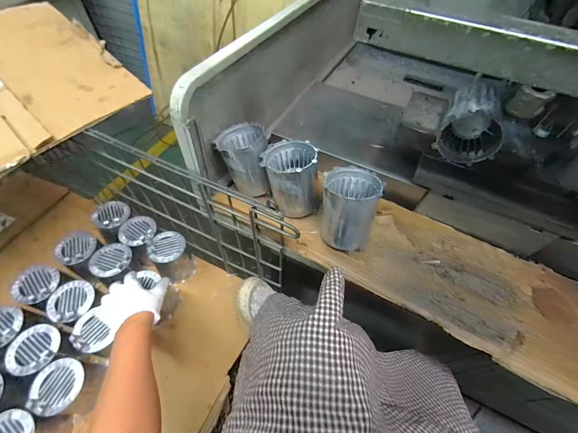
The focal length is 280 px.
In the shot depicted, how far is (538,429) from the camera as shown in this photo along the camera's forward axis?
0.991 meters

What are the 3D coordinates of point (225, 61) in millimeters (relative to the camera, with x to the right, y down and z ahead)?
(-101, -248, 441)

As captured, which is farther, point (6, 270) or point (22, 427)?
point (6, 270)

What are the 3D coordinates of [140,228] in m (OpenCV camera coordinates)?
(-0.371, 0.030, 0.689)

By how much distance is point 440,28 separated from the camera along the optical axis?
28.7 cm

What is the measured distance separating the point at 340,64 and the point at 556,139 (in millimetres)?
739

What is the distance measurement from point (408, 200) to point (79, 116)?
2.225ft

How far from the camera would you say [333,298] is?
35.5 cm

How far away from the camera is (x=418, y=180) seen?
1.665 ft

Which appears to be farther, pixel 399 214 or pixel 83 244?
pixel 83 244

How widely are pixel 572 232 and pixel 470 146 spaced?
210mm

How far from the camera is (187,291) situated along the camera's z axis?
71.0cm

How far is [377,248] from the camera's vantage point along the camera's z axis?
0.502 metres

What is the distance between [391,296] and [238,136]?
1.333 ft

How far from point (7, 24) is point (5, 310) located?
645 mm

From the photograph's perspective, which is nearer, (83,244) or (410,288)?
(410,288)

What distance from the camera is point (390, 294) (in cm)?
45.5

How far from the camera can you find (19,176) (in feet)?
2.989

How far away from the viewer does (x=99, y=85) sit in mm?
576

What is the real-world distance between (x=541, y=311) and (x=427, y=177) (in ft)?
0.931

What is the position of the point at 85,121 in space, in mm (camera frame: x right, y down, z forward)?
(-391, -182, 530)

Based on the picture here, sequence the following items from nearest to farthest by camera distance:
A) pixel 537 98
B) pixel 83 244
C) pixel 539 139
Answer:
pixel 537 98 < pixel 539 139 < pixel 83 244

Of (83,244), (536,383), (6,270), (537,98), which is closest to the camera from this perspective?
(537,98)
